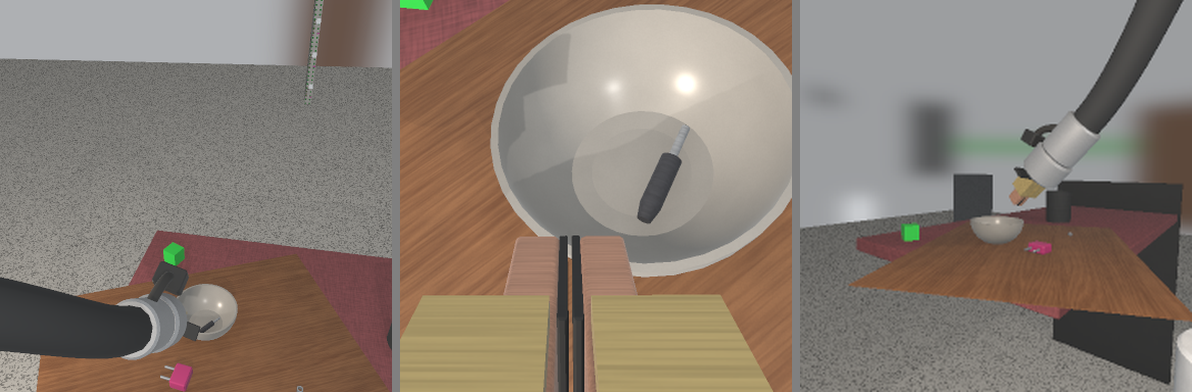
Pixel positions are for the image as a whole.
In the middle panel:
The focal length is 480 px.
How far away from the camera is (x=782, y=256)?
0.203 m

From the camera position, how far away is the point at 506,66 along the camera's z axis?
25.6 centimetres

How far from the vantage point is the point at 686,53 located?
0.702ft

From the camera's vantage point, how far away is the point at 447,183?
0.230m

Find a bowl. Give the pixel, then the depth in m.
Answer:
(631, 112), 0.231 m

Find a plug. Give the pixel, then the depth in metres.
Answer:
(661, 180), 0.205 metres
